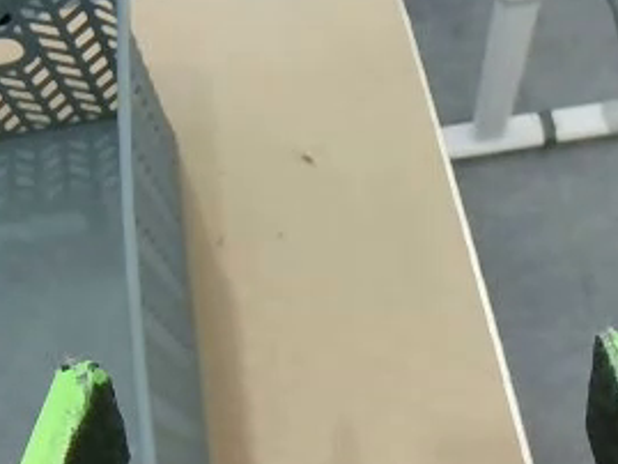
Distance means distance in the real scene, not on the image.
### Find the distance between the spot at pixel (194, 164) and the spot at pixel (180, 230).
~1.8 in

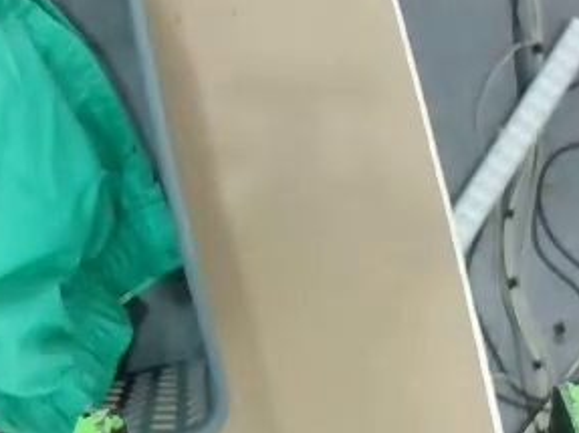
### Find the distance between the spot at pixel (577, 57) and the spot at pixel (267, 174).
~44.6 in

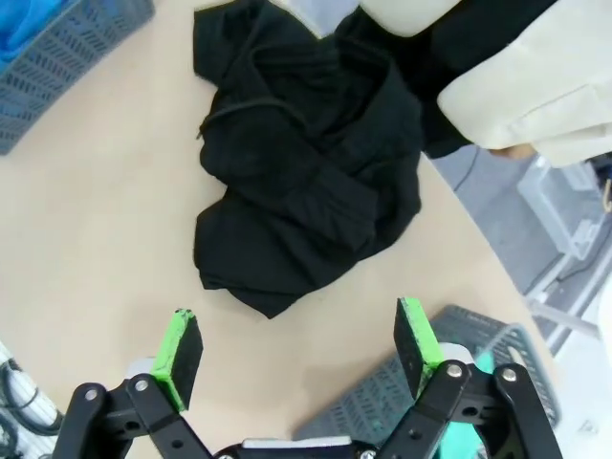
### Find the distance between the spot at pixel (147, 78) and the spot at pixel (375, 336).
~16.0 in

